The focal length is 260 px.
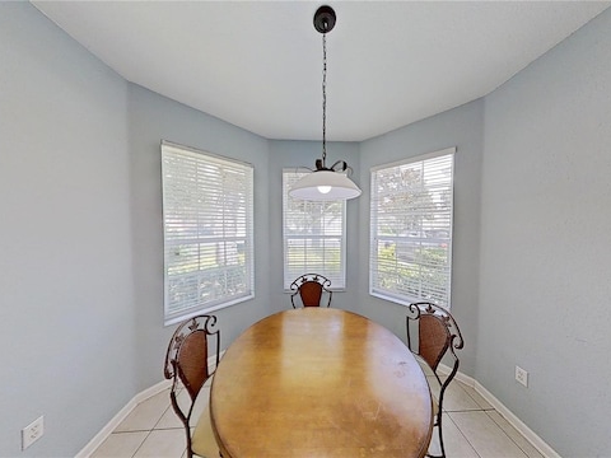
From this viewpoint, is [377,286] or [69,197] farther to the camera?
[377,286]

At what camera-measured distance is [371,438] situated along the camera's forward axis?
899 millimetres

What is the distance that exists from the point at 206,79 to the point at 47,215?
4.56ft

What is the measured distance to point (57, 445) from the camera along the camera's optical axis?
5.09 ft

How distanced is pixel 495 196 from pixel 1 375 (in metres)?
3.30

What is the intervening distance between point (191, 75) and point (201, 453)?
2.34 meters

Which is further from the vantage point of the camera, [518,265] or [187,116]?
[187,116]

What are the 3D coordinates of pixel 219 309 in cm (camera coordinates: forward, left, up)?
(285, 91, -87)

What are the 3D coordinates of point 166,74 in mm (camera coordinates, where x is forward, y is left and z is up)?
(2002, 1040, 1162)

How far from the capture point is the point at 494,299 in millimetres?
2138

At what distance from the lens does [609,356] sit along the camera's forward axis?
133 centimetres

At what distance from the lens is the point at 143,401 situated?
2.21 metres

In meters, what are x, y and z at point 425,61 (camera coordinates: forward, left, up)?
(1.78, -0.83, 1.15)

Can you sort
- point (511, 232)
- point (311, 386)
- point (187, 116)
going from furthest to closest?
point (187, 116) > point (511, 232) > point (311, 386)

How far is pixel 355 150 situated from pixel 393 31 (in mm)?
1953

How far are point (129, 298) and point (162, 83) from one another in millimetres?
1733

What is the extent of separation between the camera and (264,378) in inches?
50.2

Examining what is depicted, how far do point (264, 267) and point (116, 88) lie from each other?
87.8 inches

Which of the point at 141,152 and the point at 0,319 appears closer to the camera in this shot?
the point at 0,319

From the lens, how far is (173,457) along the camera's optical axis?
169 centimetres

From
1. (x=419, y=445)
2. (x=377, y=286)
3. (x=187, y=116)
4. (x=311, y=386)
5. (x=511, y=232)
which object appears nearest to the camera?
(x=419, y=445)

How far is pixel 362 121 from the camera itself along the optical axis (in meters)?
2.79

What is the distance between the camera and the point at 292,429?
0.95 m
